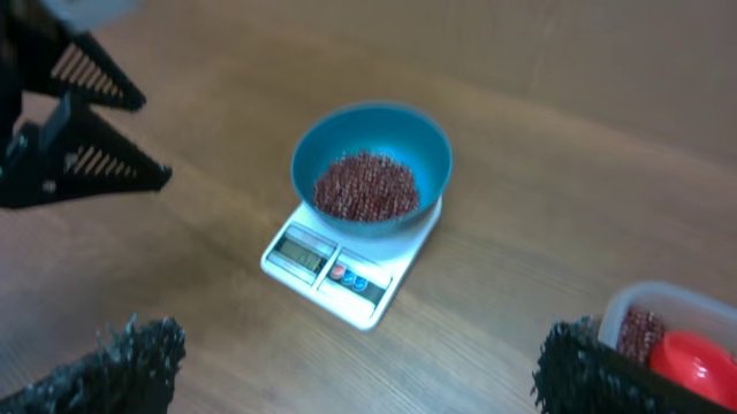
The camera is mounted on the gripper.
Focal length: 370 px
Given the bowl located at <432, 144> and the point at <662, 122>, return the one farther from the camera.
point at <662, 122>
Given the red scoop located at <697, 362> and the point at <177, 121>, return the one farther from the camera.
point at <177, 121>
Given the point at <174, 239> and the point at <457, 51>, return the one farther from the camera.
point at <457, 51>
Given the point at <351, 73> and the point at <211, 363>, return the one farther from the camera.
point at <351, 73>
